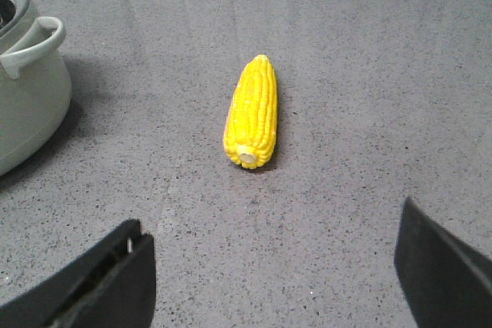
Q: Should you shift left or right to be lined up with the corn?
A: Left
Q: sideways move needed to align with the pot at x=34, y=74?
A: 22.2 cm to the left
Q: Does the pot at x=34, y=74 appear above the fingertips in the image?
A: Yes
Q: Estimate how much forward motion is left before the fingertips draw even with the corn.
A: Around 26.1 cm
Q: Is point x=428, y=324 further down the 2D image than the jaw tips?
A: Yes
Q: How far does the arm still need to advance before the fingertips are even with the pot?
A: Around 28.7 cm
